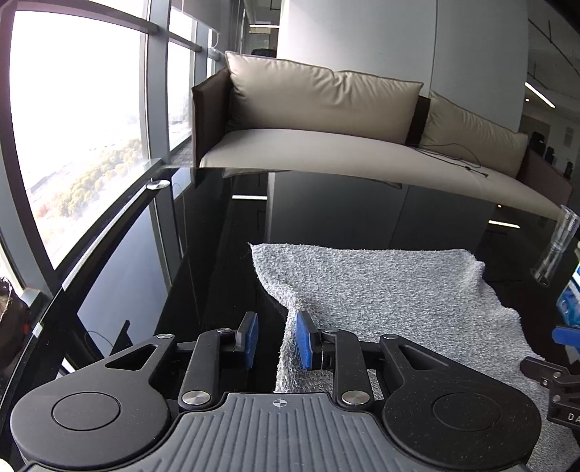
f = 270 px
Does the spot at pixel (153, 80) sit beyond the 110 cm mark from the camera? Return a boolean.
True

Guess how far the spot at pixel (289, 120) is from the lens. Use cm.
113.1

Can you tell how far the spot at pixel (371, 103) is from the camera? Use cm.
109.8

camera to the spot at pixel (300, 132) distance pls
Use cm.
105.7

